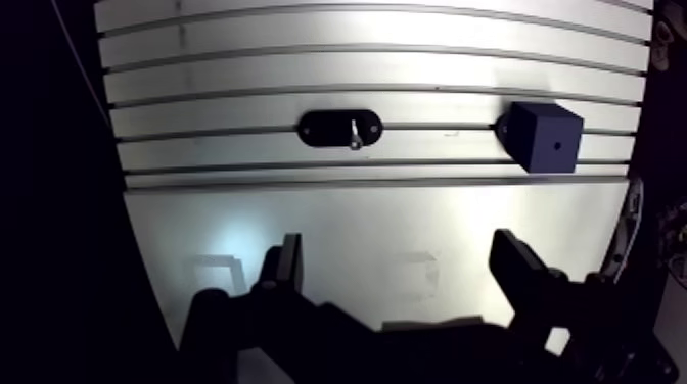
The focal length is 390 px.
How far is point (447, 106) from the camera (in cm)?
47.5
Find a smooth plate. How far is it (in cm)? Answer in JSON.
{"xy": [388, 235], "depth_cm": 55.1}
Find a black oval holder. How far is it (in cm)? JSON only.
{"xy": [338, 129], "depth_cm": 47.2}
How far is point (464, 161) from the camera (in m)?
0.51
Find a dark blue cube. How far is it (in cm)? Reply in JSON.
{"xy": [545, 138], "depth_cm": 42.0}
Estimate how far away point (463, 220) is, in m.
0.54
